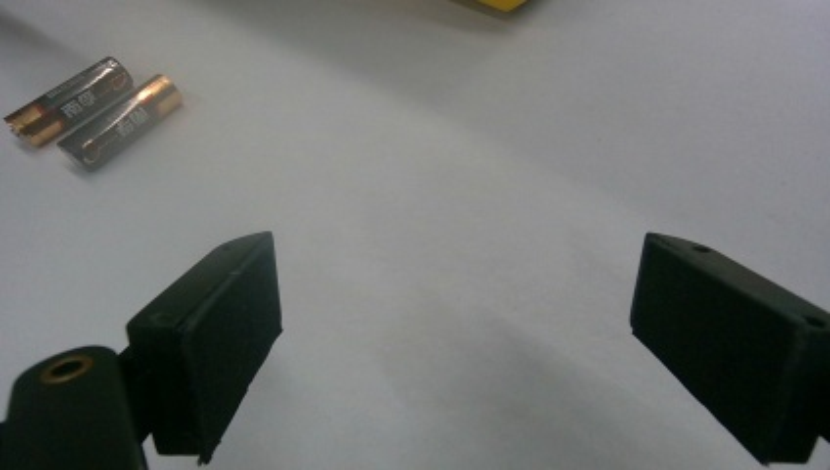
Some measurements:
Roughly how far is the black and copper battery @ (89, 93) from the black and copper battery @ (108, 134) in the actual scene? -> 2.9 centimeters
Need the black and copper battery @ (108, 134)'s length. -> 4.8 centimeters
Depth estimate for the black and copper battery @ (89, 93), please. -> 17.6 centimeters
